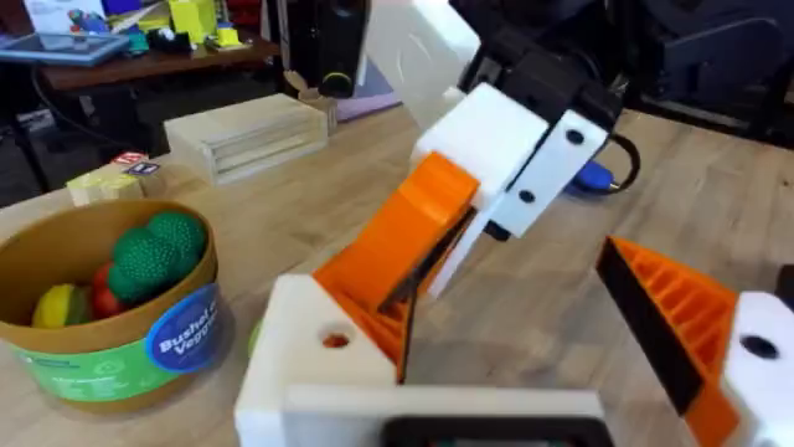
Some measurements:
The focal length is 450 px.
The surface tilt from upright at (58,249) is 11 deg.
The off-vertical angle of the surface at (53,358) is 4 deg.
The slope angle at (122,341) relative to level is 84 deg.
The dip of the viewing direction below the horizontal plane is 34 deg.
